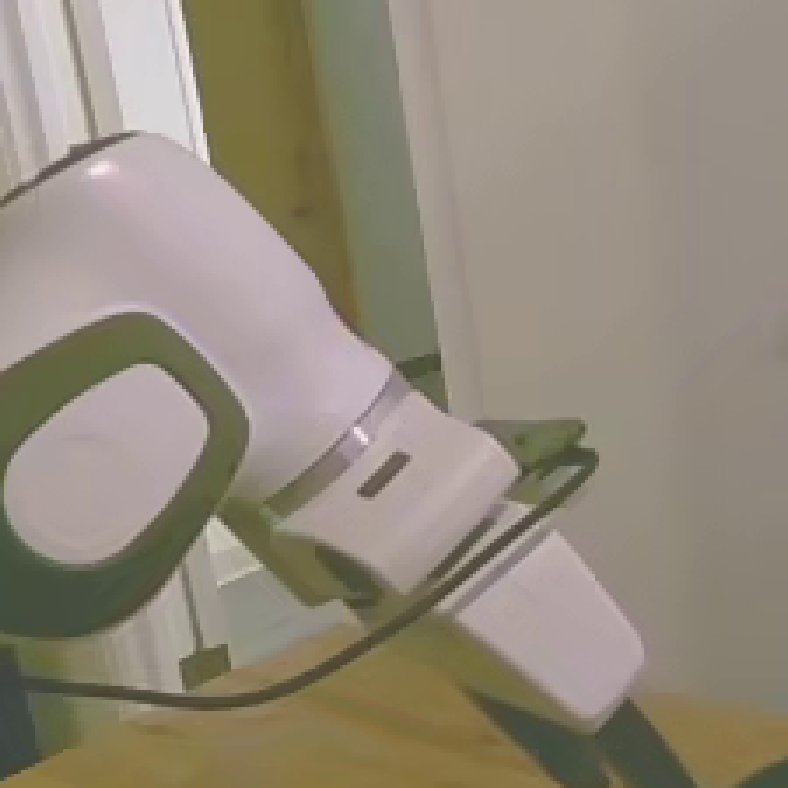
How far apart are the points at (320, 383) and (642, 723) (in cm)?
17.9
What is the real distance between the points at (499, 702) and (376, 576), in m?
0.167
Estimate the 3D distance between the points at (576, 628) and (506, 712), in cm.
15.7
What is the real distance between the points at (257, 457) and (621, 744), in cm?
17.6
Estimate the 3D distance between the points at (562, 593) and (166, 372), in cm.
14.9
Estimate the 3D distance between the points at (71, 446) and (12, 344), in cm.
4.3
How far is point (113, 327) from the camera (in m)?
0.441
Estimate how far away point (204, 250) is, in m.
0.471
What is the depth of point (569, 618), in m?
0.472
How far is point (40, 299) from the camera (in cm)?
44.6
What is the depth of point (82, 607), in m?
0.431
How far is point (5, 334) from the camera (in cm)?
44.0
